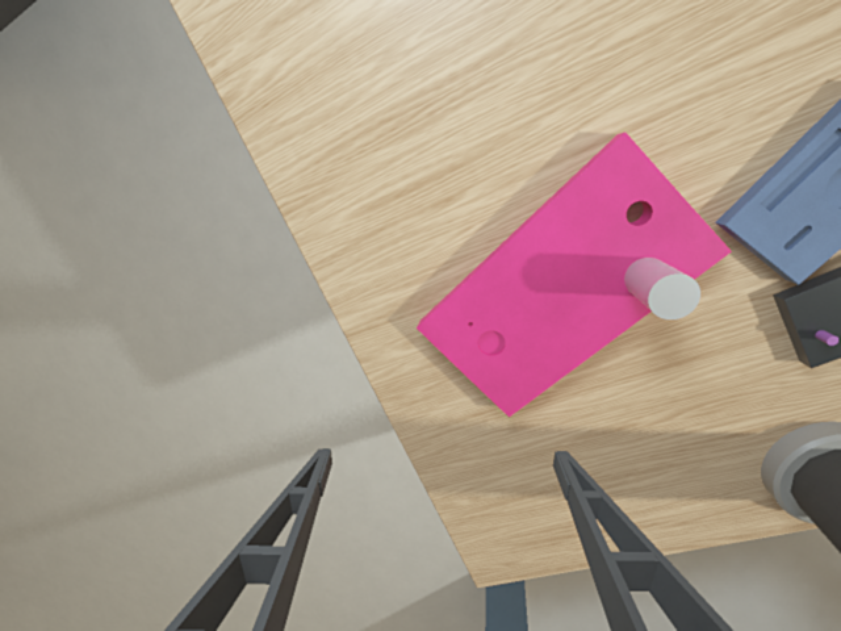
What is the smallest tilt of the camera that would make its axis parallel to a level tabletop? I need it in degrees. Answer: 69°
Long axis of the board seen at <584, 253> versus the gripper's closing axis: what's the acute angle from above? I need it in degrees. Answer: 46°
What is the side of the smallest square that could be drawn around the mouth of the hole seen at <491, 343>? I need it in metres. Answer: 0.02 m
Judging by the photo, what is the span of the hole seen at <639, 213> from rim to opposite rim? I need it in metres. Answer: 0.02 m
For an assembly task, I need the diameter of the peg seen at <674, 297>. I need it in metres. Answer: 0.03 m
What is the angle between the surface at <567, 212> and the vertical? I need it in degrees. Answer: 90°
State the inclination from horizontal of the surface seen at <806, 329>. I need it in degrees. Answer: 1°
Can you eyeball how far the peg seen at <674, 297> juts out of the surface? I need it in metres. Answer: 0.05 m
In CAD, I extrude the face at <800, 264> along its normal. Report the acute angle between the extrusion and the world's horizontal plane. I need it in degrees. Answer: 90°
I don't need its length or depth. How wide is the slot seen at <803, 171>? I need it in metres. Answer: 0.01 m
